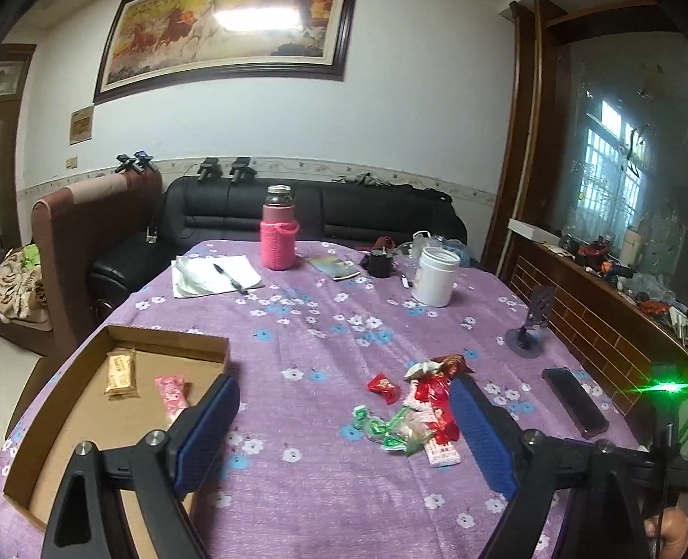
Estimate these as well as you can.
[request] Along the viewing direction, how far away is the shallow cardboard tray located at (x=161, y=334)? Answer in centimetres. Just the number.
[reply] 31.9
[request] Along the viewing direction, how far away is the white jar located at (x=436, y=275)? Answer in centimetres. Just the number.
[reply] 54.5
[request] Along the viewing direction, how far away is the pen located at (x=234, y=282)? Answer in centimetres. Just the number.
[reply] 54.2
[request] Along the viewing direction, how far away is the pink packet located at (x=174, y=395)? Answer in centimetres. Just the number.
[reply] 24.9
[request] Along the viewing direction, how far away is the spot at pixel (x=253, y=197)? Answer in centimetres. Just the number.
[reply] 147.8
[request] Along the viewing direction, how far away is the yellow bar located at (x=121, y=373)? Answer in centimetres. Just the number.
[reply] 26.1
